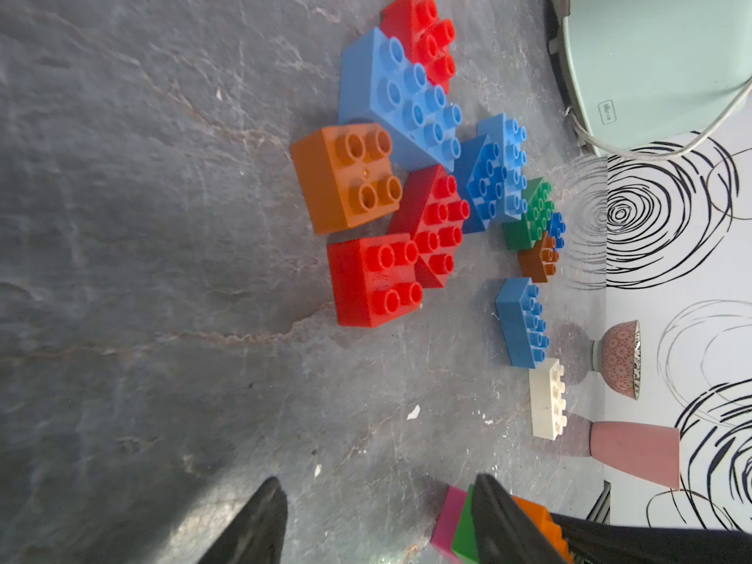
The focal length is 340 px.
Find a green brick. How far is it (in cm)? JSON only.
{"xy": [522, 233], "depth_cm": 26.6}
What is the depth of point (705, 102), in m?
0.368
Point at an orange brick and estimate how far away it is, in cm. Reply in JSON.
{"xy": [342, 164], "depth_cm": 11.5}
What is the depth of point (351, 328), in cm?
14.3
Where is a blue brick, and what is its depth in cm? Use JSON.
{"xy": [389, 94], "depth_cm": 12.8}
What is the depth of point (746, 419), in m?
0.556
